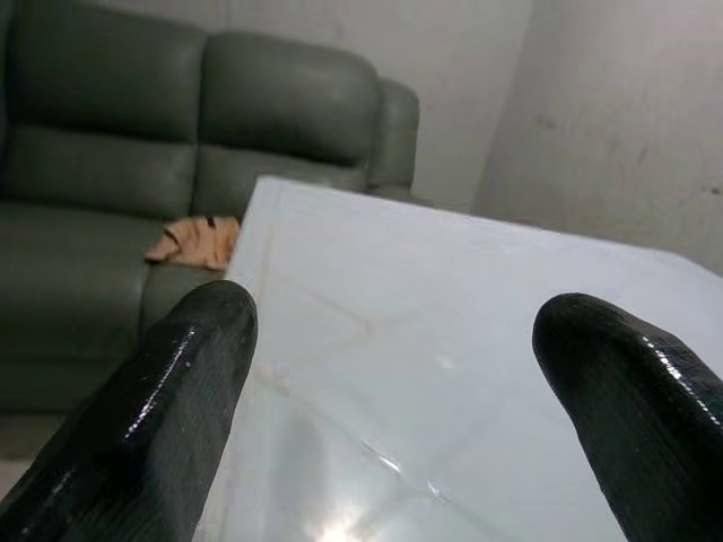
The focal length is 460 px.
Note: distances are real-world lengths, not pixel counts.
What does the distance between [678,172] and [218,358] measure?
1.121 meters

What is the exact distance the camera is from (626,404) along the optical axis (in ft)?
0.236

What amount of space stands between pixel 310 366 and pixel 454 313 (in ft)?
0.563

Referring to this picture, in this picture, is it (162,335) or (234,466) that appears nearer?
(162,335)

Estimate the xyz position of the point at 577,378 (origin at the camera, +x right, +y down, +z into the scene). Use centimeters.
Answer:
(3.9, 2.0, 8.6)

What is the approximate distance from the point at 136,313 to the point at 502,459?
0.793m

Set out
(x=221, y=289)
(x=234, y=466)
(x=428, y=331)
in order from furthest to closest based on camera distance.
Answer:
1. (x=428, y=331)
2. (x=234, y=466)
3. (x=221, y=289)

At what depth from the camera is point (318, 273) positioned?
43.3 centimetres

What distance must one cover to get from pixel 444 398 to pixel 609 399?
23.7 cm

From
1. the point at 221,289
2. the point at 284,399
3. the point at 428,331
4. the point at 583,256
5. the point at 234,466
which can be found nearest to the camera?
the point at 221,289

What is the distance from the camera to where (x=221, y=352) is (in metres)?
0.079

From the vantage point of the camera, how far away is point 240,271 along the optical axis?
40.0 centimetres

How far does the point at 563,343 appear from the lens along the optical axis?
91 mm

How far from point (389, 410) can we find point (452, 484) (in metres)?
0.058

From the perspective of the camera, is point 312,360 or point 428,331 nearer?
point 312,360

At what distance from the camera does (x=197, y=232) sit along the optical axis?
3.397ft

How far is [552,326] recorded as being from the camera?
0.095 meters

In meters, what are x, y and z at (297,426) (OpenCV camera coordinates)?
(-0.038, 0.085, 0.250)

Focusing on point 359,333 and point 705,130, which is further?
point 705,130

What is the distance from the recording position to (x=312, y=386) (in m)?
0.282

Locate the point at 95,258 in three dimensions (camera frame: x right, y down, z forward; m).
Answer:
(-0.543, -0.027, 0.905)

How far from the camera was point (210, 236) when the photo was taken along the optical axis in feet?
3.405

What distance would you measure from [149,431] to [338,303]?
33.1 centimetres
